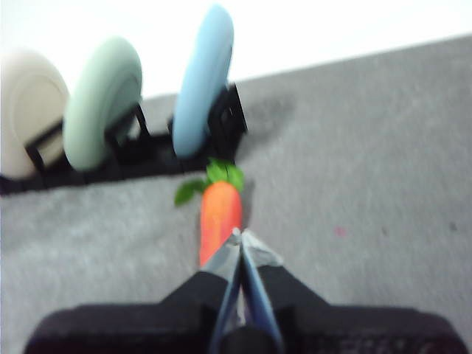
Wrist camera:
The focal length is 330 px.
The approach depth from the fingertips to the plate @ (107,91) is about 31.6 cm.
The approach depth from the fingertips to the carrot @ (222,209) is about 16.9 cm.
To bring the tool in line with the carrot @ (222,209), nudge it left.
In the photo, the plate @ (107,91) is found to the left of the gripper.
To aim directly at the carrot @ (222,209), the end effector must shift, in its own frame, down.
